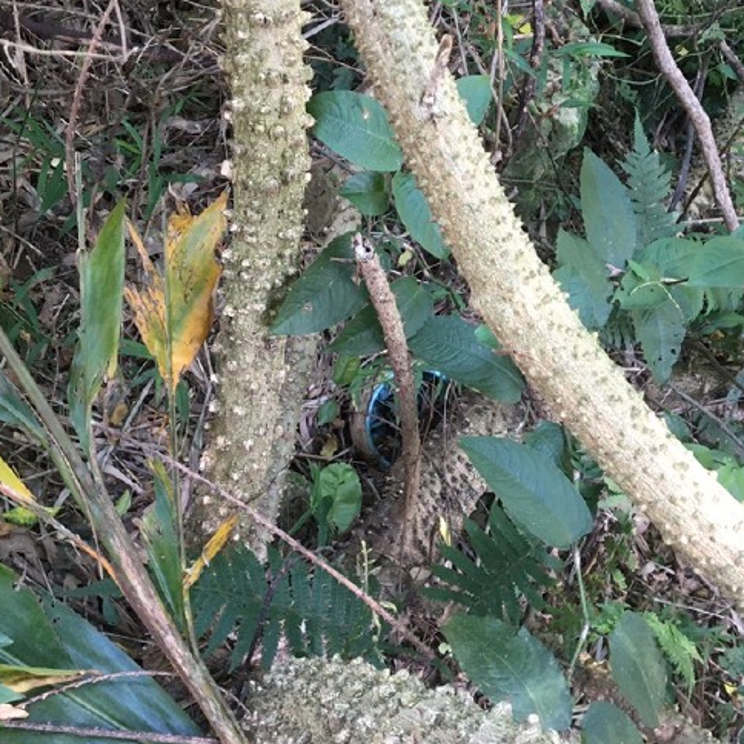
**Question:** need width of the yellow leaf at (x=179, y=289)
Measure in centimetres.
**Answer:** 7 centimetres

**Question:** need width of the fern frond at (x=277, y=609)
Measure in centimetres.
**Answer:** 9 centimetres

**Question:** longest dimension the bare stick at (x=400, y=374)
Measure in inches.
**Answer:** 11 inches

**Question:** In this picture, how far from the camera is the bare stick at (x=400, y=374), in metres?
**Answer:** 0.92 metres

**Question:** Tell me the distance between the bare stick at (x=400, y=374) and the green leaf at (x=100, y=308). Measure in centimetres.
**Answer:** 27 centimetres

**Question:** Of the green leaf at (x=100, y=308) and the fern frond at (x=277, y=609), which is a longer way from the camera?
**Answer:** The fern frond

